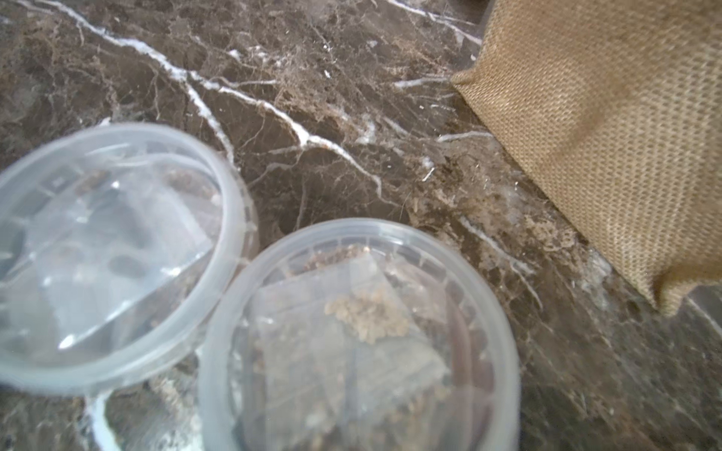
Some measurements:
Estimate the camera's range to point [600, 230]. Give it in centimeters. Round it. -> 14
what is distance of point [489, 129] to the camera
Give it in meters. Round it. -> 0.18
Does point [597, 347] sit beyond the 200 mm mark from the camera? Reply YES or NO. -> NO
